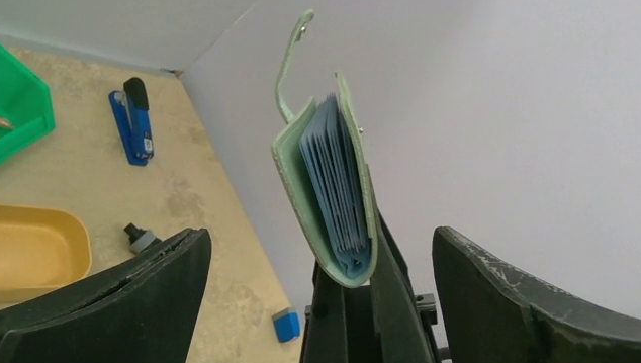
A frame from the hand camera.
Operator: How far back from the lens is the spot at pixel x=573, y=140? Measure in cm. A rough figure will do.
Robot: 62 centimetres
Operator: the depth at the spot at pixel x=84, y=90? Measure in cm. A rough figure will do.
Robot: 73 centimetres
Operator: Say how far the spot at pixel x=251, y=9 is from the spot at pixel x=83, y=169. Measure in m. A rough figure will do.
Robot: 0.47 metres
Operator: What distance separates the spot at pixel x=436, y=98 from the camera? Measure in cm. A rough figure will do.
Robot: 71 centimetres
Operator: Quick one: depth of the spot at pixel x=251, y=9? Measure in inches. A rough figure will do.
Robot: 36 inches
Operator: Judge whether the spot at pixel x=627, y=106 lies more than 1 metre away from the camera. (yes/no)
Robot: no
